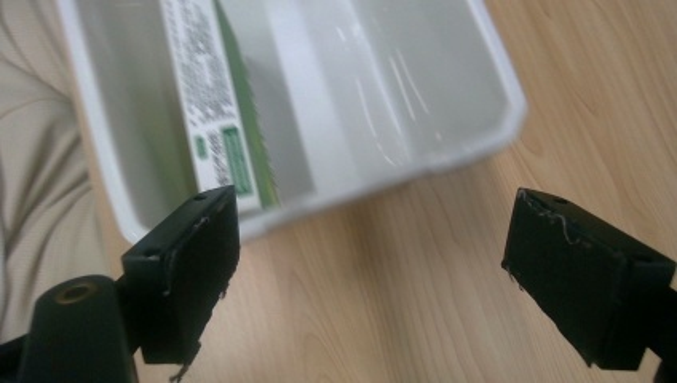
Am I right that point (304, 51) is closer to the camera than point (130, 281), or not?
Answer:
no
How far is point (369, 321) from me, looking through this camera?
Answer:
25.8 centimeters
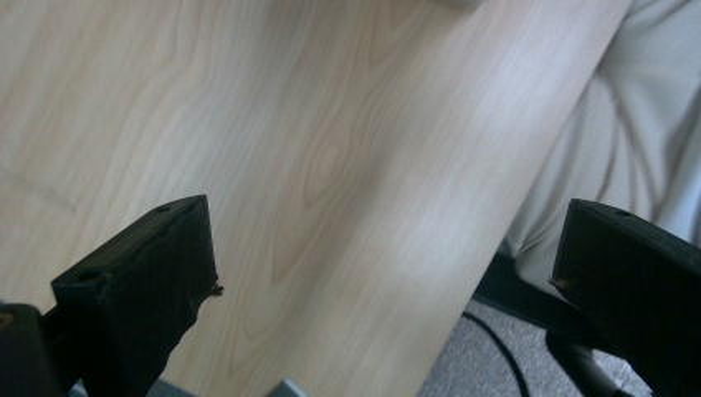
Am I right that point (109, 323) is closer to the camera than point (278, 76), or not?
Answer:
yes
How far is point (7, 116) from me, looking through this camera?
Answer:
23.7 centimeters
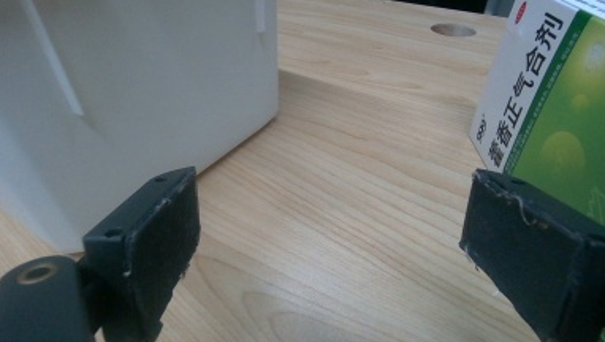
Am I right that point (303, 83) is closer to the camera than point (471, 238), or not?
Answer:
no
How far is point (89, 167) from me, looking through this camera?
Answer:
13.2 centimeters
